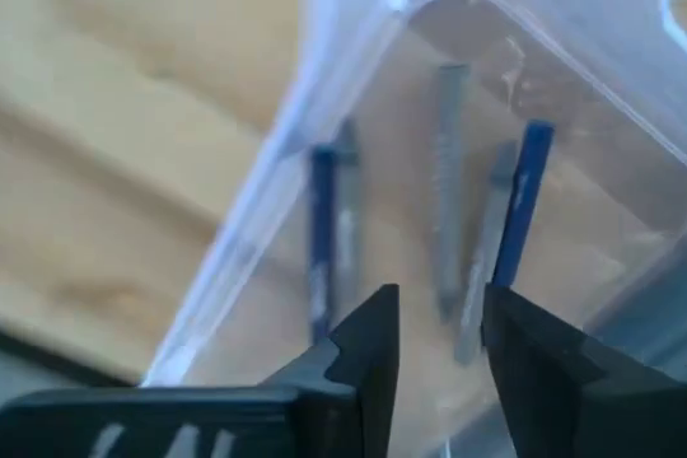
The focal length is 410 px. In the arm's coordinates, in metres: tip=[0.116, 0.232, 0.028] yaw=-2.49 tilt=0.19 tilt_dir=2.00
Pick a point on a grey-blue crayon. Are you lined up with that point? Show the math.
Grey-blue crayon: pixel (503, 173)
Where the gripper would land: (442, 225)
Offset right in the image ≈ 0.018 m
Offset up in the image ≈ 0.019 m
Image right, in the arm's axes = (cos(yaw), sin(yaw)) = (cos(-2.49), sin(-2.49)) = (-0.795, -0.606)
Image up, in the arm's axes = (-sin(yaw), cos(yaw)) = (0.606, -0.795)
Move = offset right × image right + offset up × image up = 0.018 × (-0.795, -0.606) + 0.019 × (0.606, -0.795) = (-0.003, -0.026) m
New position = tip + move = (0.116, 0.232) + (-0.003, -0.026) = (0.113, 0.206) m
Distance to move = √((-0.003)² + (-0.026)²) = 0.026 m
Lined up (within 0.02 m)? 0.026 ≥ 0.02, so no
